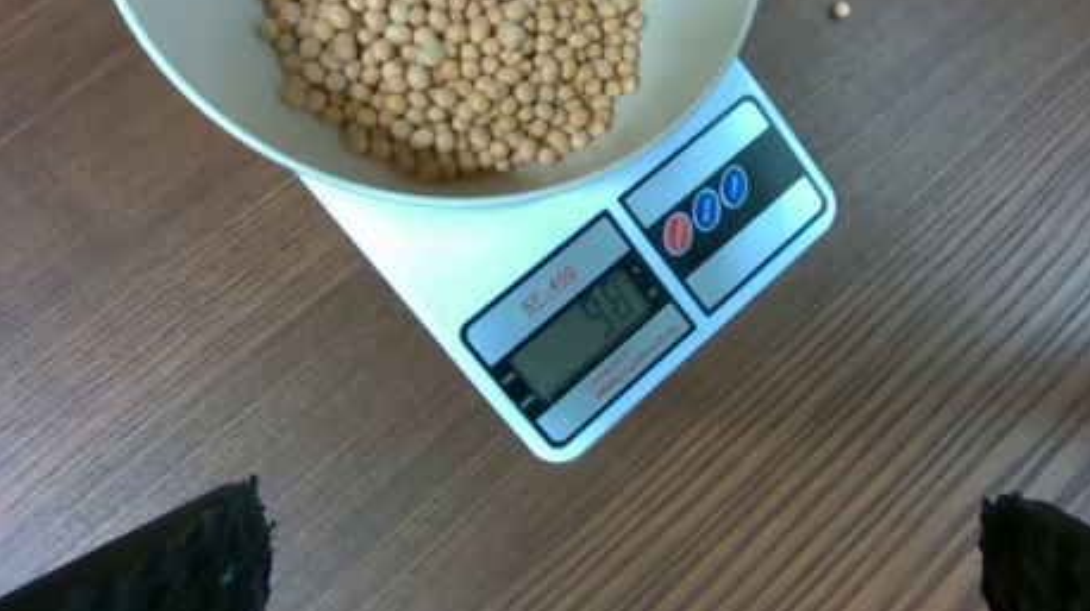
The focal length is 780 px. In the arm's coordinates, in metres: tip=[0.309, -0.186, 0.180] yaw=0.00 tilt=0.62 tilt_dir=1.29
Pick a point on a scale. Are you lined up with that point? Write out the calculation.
Scale: pixel (781, 224)
Spot straight below the gripper: (541, 425)
Offset right in the image ≈ 0.089 m
Offset up in the image ≈ 0.075 m
Image right, in the arm's axes = (cos(yaw), sin(yaw)) = (cos(0.00), sin(0.00)) = (1.000, 0.000)
Image up, in the arm's axes = (-sin(yaw), cos(yaw)) = (0.000, 1.000)
Move = offset right * image right + offset up * image up = 0.089 * (1.000, 0.000) + 0.075 * (0.000, 1.000) = (0.089, 0.075) m
Goal = tip + move = (0.309, -0.186) + (0.089, 0.075) = (0.398, -0.111) m
Distance to move = sqrt(0.089^2 + 0.075^2) = 0.116 m
Lined up (within 0.02 m)? 0.116 >= 0.02, so no
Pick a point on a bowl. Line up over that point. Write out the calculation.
Bowl: pixel (151, 48)
Spot straight below the gripper: (541, 425)
Offset right in the image ≈ -0.095 m
Offset up in the image ≈ 0.088 m
Image right, in the arm's axes = (cos(yaw), sin(yaw)) = (cos(0.00), sin(0.00)) = (1.000, 0.000)
Image up, in the arm's axes = (-sin(yaw), cos(yaw)) = (0.000, 1.000)
Move = offset right * image right + offset up * image up = -0.095 * (1.000, 0.000) + 0.088 * (0.000, 1.000) = (-0.095, 0.088) m
Goal = tip + move = (0.309, -0.186) + (-0.095, 0.088) = (0.214, -0.098) m
Distance to move = sqrt((-0.095)^2 + 0.088^2) = 0.129 m
Lined up to begin with (within 0.02 m)? 0.129 >= 0.02, so no
